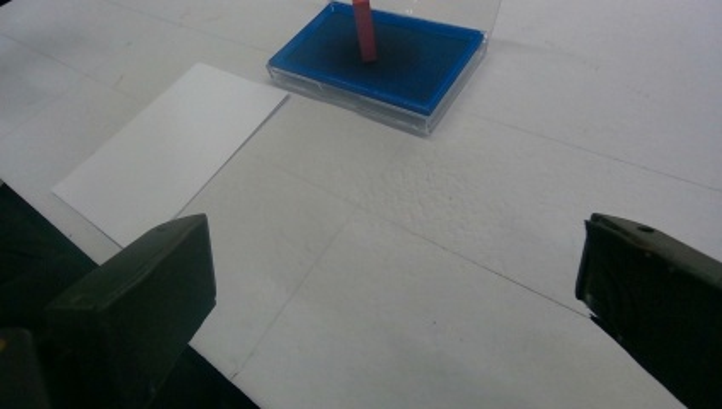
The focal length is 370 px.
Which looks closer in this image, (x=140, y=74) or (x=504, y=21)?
(x=504, y=21)

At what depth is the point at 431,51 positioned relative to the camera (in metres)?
0.25

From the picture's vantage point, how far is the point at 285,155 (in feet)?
0.79

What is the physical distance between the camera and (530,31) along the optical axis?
26.8cm

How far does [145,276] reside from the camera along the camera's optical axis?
6.5 cm

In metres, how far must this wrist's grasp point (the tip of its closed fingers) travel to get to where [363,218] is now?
0.09

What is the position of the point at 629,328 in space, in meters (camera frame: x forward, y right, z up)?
(0.077, 0.057, -0.026)

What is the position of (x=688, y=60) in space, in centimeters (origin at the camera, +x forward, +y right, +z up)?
(23.1, 20.7, 9.1)

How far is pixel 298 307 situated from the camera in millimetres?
184

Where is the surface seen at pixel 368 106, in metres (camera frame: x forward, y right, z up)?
(0.244, 0.006, 0.065)

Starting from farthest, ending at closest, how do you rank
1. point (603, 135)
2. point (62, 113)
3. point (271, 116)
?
point (62, 113), point (271, 116), point (603, 135)

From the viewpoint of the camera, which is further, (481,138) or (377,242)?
(481,138)

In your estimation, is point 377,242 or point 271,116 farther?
point 271,116

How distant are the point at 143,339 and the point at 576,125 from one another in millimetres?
236

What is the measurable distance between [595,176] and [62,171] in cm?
35.4

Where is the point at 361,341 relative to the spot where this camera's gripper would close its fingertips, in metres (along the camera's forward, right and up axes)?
(0.058, -0.008, -0.055)

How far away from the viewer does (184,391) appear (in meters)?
0.17

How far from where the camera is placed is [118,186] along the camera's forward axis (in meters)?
0.25

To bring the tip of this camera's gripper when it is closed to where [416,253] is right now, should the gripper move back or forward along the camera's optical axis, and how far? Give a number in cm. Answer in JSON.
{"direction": "forward", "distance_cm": 7.7}

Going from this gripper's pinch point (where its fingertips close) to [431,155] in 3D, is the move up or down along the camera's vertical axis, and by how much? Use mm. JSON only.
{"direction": "up", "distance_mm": 38}

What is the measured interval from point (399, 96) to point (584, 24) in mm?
154

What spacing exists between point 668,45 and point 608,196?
5.28 inches

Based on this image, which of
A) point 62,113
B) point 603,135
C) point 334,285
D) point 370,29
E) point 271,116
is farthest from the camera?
point 62,113

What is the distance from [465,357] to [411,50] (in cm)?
19.7

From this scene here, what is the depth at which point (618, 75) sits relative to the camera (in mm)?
233

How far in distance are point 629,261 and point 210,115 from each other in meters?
0.27

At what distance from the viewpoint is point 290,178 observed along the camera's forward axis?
0.752 ft
